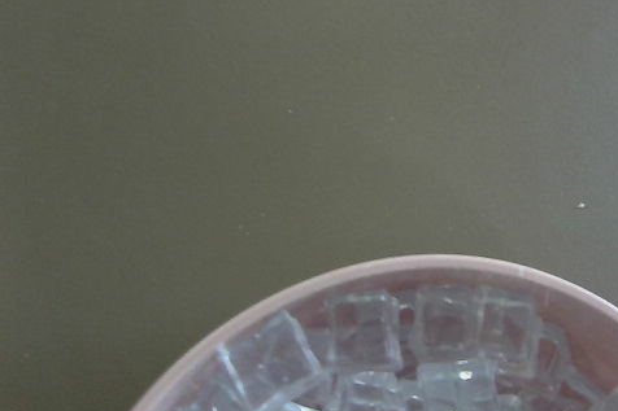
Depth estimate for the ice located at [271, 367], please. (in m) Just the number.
0.18
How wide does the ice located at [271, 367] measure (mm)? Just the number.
24
